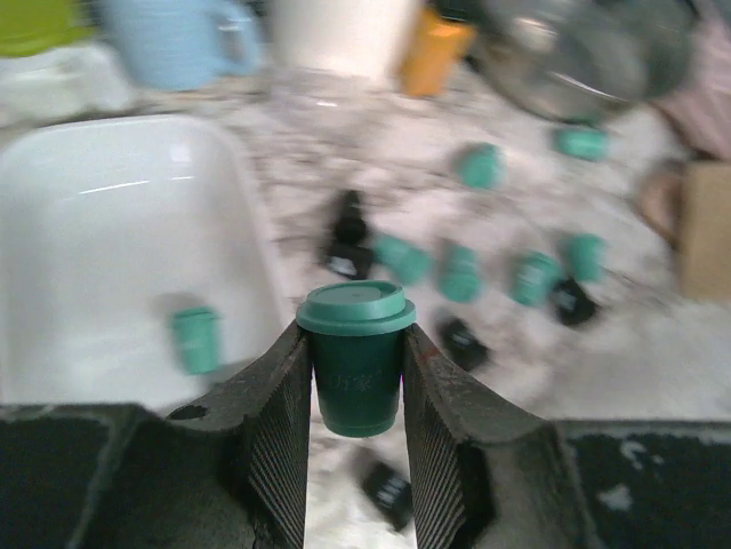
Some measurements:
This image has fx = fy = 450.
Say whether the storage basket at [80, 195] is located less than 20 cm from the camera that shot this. no
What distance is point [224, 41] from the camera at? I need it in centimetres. ~38 cm
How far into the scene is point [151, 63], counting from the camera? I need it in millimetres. ~369 mm
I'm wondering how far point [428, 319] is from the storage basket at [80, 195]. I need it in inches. ~12 in
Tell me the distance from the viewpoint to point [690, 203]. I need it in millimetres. ~473 mm
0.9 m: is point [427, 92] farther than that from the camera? no
